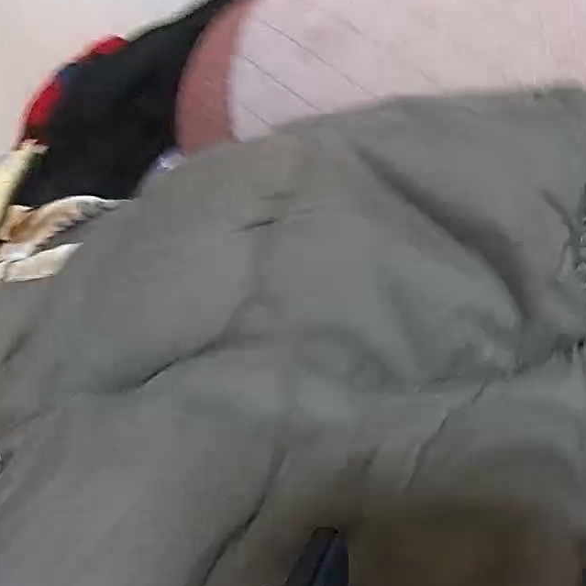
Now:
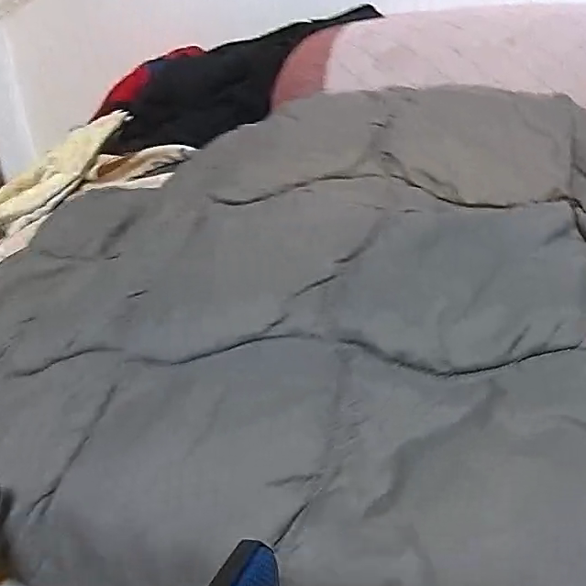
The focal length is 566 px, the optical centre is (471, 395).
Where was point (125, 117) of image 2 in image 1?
[39, 149]
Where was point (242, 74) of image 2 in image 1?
[148, 80]
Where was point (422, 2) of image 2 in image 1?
out of view
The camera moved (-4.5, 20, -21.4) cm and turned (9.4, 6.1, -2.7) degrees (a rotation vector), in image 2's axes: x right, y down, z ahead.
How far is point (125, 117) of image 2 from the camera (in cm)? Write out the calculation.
In image 1: (39, 149)
Lens distortion: too large to triangulate
Depth by eye ≈ 74.2 cm
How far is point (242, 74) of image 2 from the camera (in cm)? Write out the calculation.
In image 1: (148, 80)
Lens distortion: too large to triangulate
Depth by eye ≈ 72.3 cm
